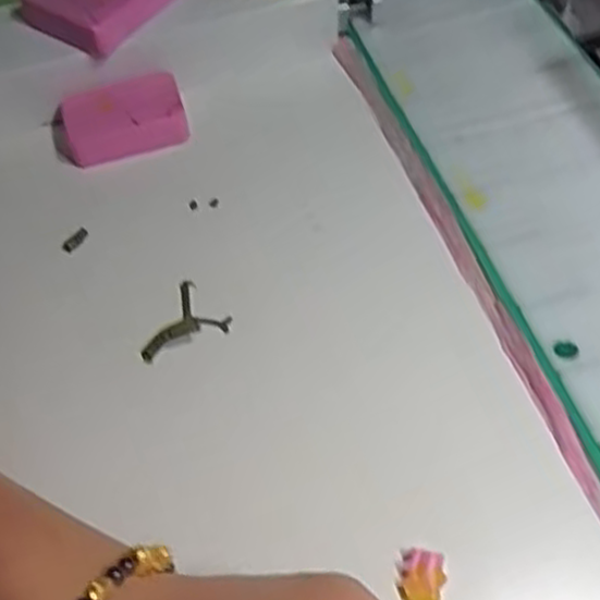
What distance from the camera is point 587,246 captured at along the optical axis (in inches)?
16.17

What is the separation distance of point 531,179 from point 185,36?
0.728ft

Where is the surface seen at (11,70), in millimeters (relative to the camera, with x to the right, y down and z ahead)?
(-172, -137, 460)

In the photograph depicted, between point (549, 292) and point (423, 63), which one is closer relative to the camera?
point (549, 292)

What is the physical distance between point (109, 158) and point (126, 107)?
32mm

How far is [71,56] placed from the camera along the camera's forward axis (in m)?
0.466

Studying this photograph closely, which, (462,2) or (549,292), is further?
(462,2)

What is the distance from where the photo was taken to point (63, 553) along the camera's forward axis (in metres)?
0.250

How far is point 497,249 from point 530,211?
0.097 ft

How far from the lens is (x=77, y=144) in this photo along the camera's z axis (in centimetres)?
47.1

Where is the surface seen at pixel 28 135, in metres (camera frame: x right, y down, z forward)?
(-0.172, -0.104, 0.489)

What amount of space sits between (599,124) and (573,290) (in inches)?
4.60

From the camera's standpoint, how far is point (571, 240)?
1.356 feet

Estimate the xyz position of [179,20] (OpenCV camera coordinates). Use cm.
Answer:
(-7.5, -17.2, 48.5)

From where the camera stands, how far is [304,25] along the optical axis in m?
0.499

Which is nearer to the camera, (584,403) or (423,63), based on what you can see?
(584,403)

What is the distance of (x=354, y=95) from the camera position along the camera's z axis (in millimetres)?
516

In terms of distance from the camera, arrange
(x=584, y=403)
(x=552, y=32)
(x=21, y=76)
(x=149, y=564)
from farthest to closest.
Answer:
(x=552, y=32)
(x=21, y=76)
(x=584, y=403)
(x=149, y=564)

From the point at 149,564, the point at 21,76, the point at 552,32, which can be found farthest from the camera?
the point at 552,32

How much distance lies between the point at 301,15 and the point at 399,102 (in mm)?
89

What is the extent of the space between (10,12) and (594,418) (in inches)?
16.35

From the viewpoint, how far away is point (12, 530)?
256 millimetres

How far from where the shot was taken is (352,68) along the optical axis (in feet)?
1.676
